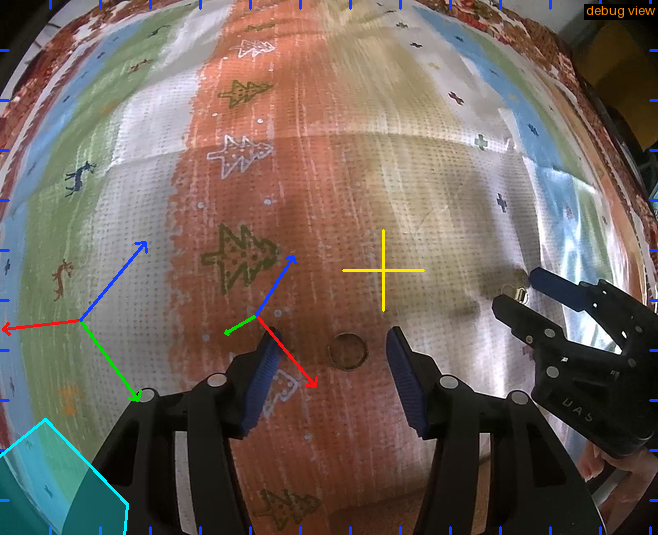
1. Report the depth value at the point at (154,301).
~10.9 cm.
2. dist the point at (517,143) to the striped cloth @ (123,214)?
~34.4 cm.
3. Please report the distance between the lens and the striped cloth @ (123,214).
~11.4 cm.
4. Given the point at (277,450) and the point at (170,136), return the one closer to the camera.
The point at (277,450).
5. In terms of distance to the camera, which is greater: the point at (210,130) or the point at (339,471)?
The point at (210,130).
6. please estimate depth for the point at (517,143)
~18.5 cm.
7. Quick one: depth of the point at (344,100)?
~15.8 cm.
